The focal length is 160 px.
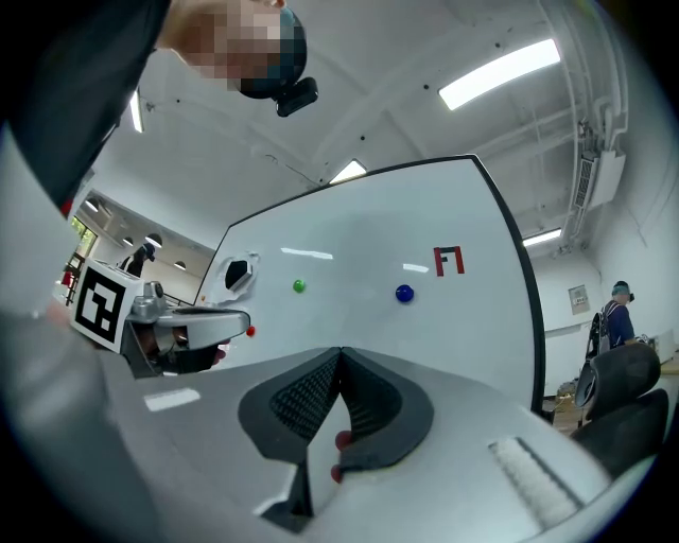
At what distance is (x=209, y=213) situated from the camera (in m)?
2.64

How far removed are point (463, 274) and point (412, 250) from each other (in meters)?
0.10

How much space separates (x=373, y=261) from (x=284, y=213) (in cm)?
43.2

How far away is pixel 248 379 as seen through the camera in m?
0.05

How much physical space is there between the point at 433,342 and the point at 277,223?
1.957ft

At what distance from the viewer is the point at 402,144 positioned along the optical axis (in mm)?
1884

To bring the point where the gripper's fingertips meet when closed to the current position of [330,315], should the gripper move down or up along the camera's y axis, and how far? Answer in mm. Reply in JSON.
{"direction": "down", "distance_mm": 39}

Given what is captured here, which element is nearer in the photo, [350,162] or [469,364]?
[469,364]

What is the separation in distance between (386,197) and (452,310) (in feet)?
0.99

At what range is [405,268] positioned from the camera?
0.28m

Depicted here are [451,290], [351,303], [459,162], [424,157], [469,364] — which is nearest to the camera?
[469,364]

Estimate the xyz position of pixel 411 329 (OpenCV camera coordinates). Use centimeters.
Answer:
(10.9, 9.6, 23.2)

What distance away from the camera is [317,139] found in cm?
205.2

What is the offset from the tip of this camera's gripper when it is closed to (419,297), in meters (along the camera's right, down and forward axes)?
(0.136, -0.005, 0.142)

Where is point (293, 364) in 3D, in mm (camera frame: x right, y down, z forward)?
(-24, 48, 72)

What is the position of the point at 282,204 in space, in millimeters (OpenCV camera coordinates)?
(-251, -273, 631)

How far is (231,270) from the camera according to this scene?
19.40 inches

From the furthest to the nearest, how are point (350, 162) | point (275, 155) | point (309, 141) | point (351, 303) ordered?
point (275, 155) > point (309, 141) > point (350, 162) > point (351, 303)

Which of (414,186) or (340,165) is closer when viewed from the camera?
(414,186)

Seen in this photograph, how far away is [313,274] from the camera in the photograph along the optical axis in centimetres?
37.2

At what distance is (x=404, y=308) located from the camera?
252mm

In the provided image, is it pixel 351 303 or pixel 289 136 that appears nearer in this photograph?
pixel 351 303

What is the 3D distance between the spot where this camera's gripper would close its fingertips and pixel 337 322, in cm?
19.1

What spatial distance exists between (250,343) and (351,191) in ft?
1.68

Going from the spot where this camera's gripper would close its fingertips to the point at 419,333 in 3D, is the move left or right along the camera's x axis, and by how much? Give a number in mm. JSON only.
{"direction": "right", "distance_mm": 127}

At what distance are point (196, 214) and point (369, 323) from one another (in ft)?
12.59

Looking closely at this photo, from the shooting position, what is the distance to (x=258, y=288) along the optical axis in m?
0.44
